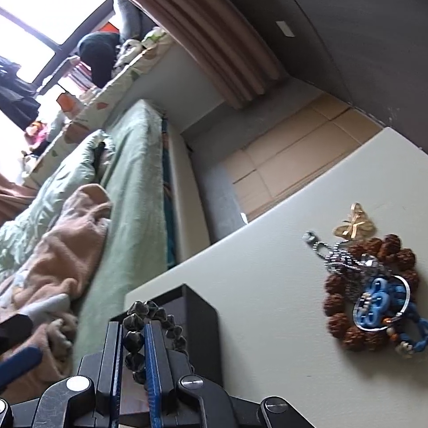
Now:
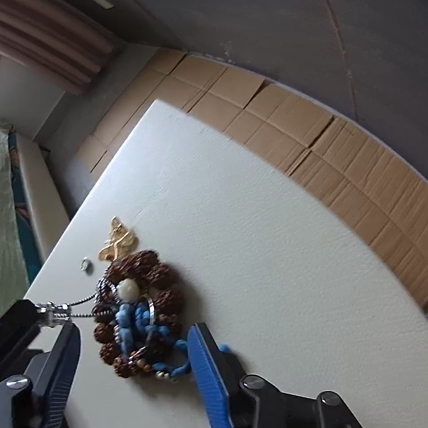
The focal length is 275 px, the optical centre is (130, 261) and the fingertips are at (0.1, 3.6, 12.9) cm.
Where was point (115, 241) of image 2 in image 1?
[355, 222]
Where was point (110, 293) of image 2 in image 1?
[351, 265]
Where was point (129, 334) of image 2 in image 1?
[387, 301]
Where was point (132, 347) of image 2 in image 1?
[384, 314]
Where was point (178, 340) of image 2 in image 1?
[420, 318]
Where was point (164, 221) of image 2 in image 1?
[404, 220]
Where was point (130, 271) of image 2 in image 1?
[376, 251]
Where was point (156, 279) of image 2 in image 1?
[406, 261]
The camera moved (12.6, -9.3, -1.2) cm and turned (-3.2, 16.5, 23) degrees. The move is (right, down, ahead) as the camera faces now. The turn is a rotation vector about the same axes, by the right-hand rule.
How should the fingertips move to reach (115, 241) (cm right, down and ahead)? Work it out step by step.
In image 1: (355, 222)
Lens distortion: too large to triangulate
Estimated depth ≈ 23.9 cm
Right of the camera = (x − centre x) × depth / focal length = (115 − 130) × 23.9 / 275 = -1.3 cm
Down from the camera = (y − centre y) × depth / focal length = (241 − 261) × 23.9 / 275 = -1.7 cm
Offset = (right, down, depth) − fingertips = (-1.3, -1.7, 23.9) − (0.1, 3.6, 12.9) = (-1.4, -5.3, 11.0) cm
Between the fingers? no
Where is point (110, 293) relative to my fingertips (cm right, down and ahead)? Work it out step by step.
In image 1: (351, 265)
Lens distortion: too large to triangulate
Estimated depth ≈ 22.0 cm
Right of the camera = (x − centre x) × depth / focal length = (110 − 130) × 22.0 / 275 = -1.6 cm
Down from the camera = (y − centre y) × depth / focal length = (293 − 261) × 22.0 / 275 = 2.6 cm
Offset = (right, down, depth) − fingertips = (-1.6, 2.6, 22.0) − (0.1, 3.6, 12.9) = (-1.7, -1.0, 9.1) cm
Between the fingers? no
